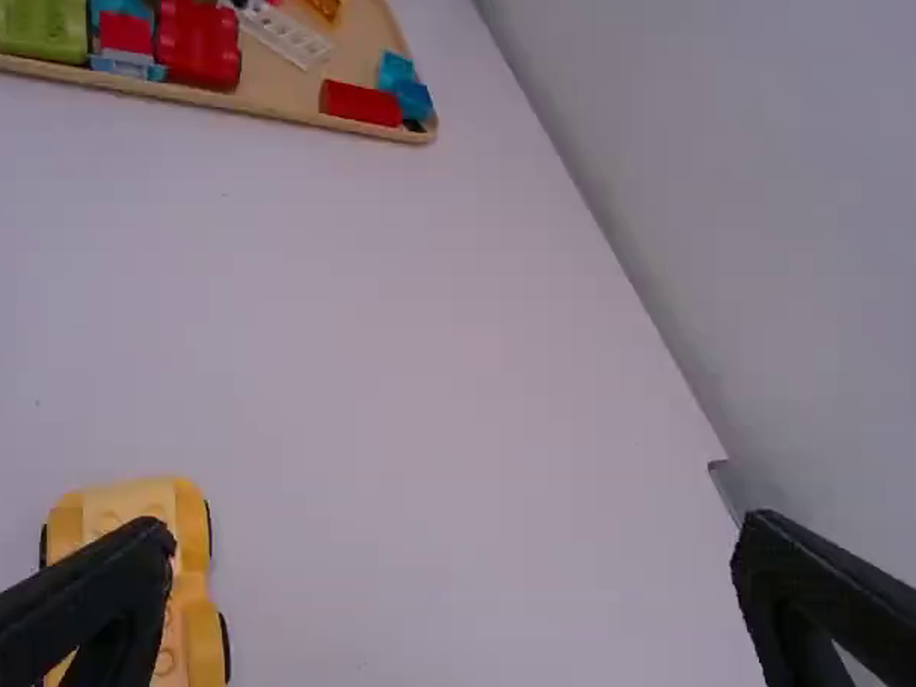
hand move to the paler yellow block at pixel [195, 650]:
Left by 96 mm, then down by 127 mm, then forward by 72 mm
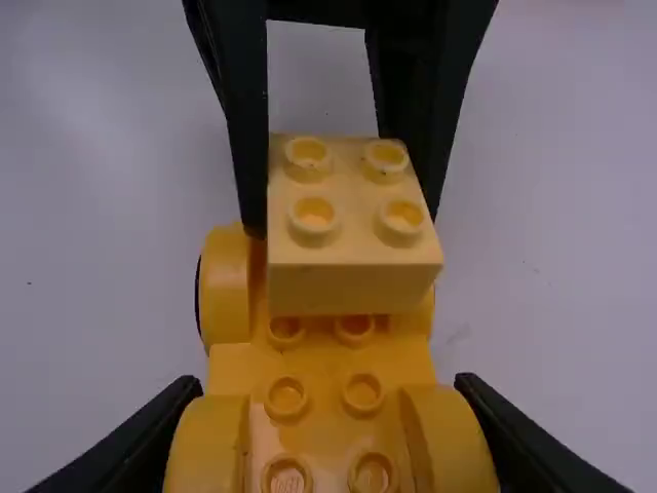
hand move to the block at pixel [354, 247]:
Right by 4 mm, then up by 41 mm, then back by 3 mm
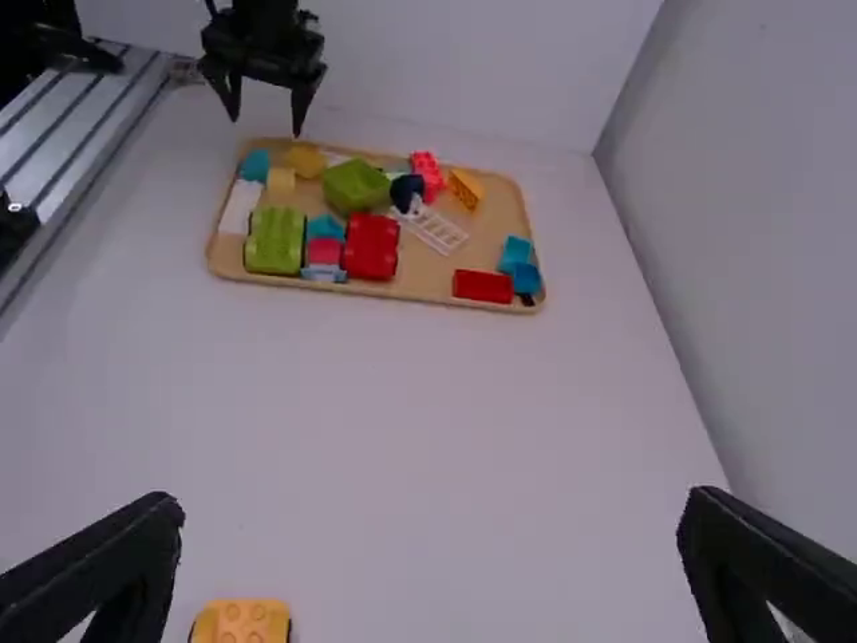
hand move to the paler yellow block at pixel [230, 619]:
Left by 126 mm, then down by 235 mm, then forward by 143 mm
